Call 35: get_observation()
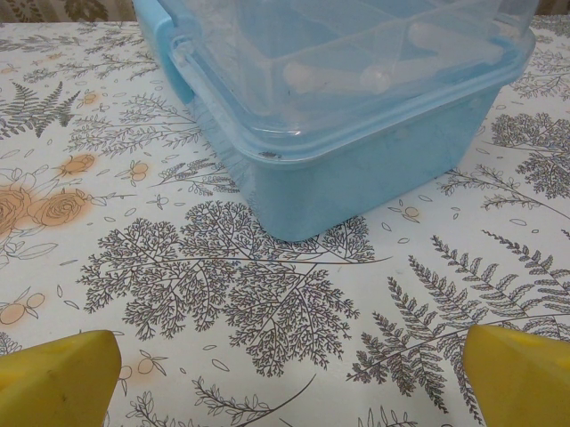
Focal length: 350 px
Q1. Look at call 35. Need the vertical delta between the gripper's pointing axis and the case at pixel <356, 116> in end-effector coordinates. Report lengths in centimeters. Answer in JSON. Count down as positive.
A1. {"down_cm": -5}

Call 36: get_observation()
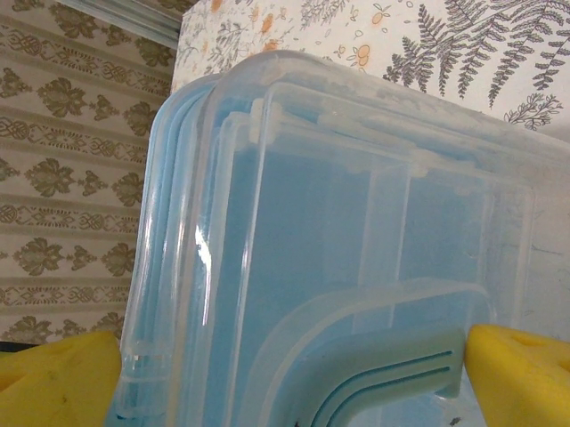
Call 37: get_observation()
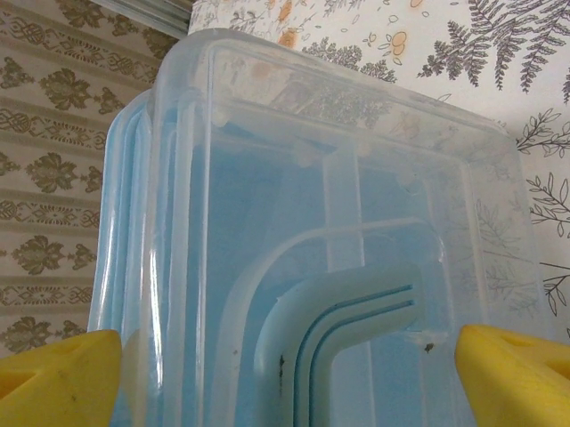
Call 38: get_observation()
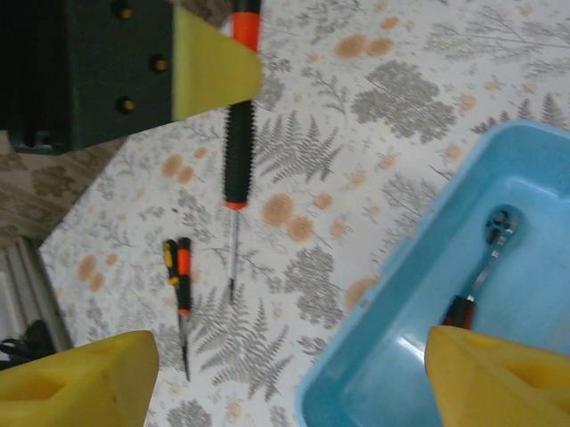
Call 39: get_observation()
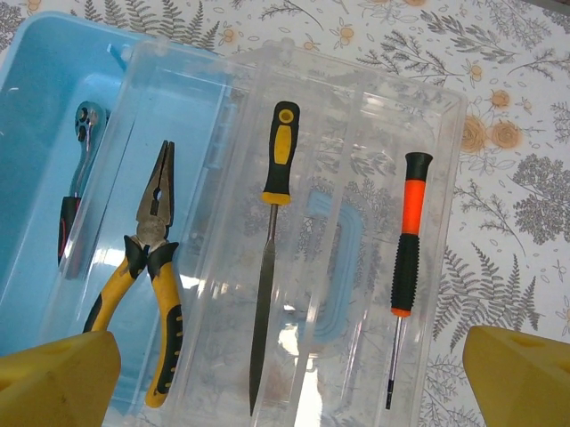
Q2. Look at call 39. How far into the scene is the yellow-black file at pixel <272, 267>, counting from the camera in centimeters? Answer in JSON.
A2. {"answer_cm": 19}

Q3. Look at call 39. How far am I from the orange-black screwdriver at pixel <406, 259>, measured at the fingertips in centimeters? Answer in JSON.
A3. {"answer_cm": 12}

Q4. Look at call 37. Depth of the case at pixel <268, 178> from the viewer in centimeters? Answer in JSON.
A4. {"answer_cm": 9}

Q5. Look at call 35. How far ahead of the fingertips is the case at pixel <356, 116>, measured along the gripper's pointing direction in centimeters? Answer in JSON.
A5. {"answer_cm": 7}

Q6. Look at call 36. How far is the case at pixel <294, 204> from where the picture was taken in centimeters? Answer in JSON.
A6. {"answer_cm": 9}

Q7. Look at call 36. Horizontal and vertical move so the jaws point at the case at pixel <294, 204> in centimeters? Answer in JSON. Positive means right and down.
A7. {"right_cm": 0, "down_cm": -4}

